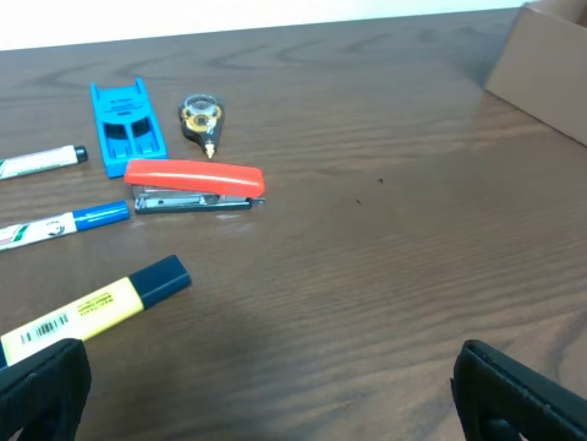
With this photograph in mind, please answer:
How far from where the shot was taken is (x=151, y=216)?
0.304m

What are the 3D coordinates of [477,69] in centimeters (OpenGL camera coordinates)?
(24.9, 20.5, -55.2)

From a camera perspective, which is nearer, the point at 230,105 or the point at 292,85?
the point at 230,105

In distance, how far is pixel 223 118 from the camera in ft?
1.334

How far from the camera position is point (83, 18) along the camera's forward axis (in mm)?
501

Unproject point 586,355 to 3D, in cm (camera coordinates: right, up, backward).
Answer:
(18.2, -8.4, -25.8)

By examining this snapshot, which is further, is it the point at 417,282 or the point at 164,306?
the point at 417,282

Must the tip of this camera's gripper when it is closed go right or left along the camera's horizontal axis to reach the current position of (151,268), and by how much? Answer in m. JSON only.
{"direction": "left", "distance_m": 0.085}

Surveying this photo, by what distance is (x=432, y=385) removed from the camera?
234mm

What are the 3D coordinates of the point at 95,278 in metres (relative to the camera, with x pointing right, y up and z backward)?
(-0.134, -0.039, -0.259)

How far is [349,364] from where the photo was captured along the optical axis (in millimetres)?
237

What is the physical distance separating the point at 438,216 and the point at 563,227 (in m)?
0.104

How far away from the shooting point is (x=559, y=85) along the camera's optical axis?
17.03 inches

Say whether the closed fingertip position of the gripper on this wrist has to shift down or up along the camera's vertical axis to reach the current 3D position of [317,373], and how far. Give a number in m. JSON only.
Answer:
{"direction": "down", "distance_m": 0.054}

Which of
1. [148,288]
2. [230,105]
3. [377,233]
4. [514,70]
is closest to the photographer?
[148,288]

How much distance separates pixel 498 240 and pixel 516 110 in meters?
0.235

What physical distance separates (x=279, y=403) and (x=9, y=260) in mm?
207

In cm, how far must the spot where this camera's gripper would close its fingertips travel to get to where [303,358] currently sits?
15.0

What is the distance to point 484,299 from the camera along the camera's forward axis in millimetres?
281

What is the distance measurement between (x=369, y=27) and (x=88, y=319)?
1.946 feet

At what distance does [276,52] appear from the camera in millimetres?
540

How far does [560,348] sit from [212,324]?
0.723 feet

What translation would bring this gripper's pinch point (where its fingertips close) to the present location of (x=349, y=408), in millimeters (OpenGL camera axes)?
(37, -69, -124)

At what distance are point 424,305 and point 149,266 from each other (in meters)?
0.185

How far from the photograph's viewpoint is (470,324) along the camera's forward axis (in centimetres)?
26.5

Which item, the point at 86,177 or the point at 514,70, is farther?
the point at 514,70

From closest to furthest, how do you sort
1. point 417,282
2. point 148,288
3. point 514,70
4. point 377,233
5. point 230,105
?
point 148,288 < point 417,282 < point 377,233 < point 230,105 < point 514,70
